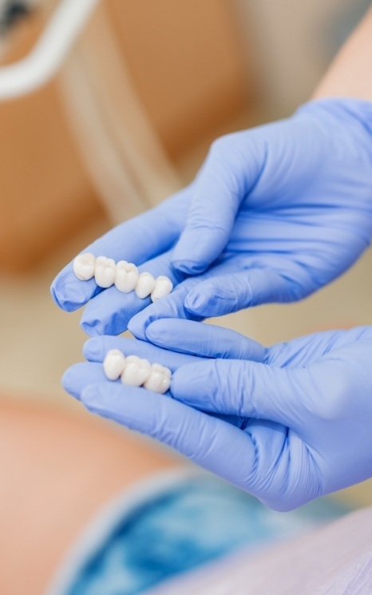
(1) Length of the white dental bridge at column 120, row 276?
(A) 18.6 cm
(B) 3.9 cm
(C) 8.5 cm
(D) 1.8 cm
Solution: (B)
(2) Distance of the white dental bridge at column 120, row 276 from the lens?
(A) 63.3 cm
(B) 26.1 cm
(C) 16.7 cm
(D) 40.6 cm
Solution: (D)
